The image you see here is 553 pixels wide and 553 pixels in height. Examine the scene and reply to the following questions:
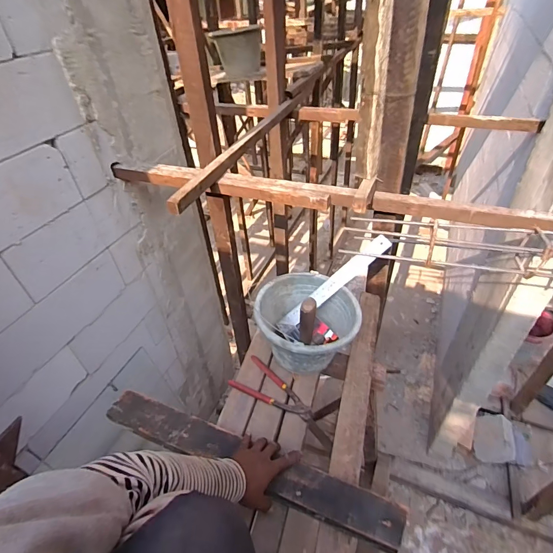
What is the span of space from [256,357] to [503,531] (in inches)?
69.19

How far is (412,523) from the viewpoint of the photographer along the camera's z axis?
5.832 feet

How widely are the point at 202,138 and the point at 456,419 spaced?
66.97 inches

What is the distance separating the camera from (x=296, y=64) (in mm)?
1661

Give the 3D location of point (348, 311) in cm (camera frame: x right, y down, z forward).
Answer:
(17.6, 8.5, 85.1)

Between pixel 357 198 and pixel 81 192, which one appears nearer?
pixel 357 198

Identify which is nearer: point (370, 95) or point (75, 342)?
point (370, 95)

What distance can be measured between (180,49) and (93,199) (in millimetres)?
538

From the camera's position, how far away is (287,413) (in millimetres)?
776

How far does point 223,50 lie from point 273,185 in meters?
1.153

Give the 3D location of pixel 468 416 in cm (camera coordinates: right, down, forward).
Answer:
(91.0, 66.7, 165.4)

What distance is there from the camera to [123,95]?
1.141 m

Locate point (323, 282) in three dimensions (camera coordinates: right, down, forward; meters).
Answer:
(0.118, 0.016, 0.871)

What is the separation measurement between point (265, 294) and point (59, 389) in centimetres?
84.7

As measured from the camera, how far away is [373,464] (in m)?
1.144

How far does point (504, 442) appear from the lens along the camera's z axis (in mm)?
1868

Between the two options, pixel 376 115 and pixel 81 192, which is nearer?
pixel 376 115

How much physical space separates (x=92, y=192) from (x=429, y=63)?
1244 mm

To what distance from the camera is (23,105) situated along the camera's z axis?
0.870 meters

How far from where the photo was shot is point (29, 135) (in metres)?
0.905

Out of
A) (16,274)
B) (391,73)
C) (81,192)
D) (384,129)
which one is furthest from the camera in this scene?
(81,192)

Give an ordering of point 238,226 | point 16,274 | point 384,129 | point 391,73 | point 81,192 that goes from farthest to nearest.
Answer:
point 238,226 > point 81,192 > point 16,274 > point 384,129 > point 391,73

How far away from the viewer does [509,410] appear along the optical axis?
6.775ft
